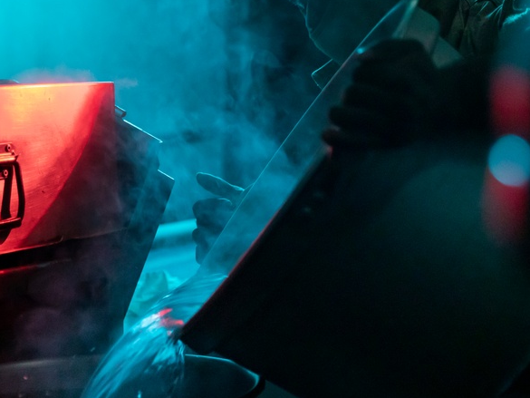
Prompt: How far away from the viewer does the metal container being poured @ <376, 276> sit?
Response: About 109.0 cm.

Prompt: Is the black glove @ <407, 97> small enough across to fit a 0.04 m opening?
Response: No.

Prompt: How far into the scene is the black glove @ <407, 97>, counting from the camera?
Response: About 105.5 cm.

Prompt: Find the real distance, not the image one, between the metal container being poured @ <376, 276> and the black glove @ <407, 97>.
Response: About 17.9 cm.

